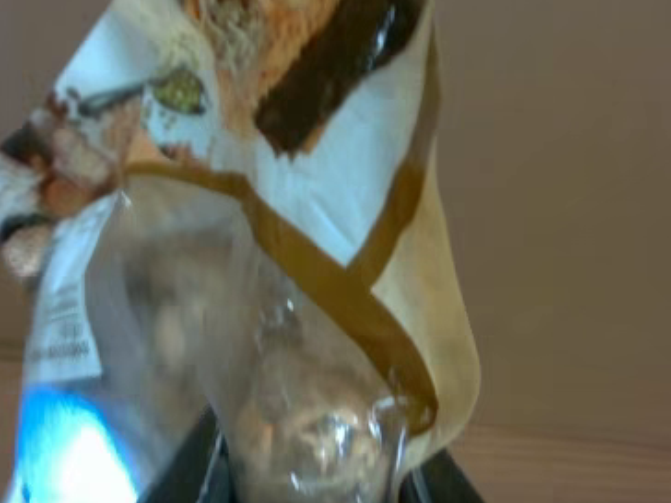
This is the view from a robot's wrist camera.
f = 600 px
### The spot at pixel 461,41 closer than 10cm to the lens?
no

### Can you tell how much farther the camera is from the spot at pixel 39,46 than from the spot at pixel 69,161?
14.8cm

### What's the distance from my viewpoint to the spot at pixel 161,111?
10.6cm

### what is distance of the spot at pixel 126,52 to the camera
10.6cm

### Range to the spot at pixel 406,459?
7.7cm

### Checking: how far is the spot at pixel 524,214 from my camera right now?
36.0cm

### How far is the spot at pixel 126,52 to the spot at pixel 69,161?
3.7cm

